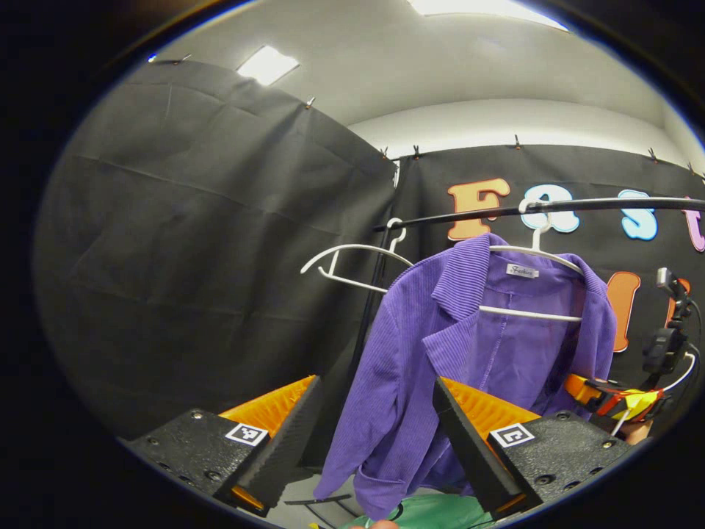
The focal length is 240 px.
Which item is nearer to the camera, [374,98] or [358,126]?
[374,98]

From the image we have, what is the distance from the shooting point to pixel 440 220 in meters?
0.431

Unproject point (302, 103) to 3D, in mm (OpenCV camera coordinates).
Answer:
(-259, -822, 808)

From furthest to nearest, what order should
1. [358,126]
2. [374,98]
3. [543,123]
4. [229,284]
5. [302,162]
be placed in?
[358,126] > [374,98] > [543,123] > [302,162] > [229,284]

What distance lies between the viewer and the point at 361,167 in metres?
1.050

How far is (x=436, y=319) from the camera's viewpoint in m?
0.244

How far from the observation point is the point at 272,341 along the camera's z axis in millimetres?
723

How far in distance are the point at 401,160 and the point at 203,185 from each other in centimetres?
108.1

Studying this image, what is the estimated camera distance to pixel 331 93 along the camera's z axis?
184.6 centimetres

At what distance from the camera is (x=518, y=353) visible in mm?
243

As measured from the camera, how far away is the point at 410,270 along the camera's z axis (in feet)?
0.903

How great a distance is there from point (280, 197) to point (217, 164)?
0.270 m

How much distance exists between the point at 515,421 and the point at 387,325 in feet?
0.627

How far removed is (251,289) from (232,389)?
392 mm

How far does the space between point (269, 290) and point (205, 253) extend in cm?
25.0

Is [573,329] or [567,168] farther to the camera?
[567,168]

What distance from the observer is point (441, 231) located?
94.2 centimetres

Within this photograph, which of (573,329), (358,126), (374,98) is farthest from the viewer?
(358,126)

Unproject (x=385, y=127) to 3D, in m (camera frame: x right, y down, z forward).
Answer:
(0.309, -1.743, 2.197)

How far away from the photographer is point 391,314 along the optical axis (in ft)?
0.836

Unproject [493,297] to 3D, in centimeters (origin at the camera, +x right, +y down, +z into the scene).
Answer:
(18.2, 5.0, 26.4)

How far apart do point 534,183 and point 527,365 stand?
2.780 feet
